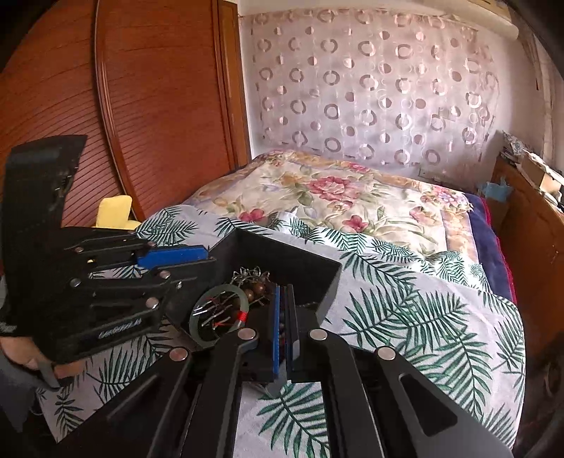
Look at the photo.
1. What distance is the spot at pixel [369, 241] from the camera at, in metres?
approximately 0.677 m
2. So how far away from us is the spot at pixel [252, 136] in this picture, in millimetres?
approximately 2171 mm
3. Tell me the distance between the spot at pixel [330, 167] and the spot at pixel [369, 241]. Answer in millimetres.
approximately 690 mm
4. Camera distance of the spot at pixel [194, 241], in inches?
approximately 12.8 in
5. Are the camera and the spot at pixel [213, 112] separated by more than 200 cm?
no
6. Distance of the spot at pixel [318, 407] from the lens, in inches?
approximately 5.5 in
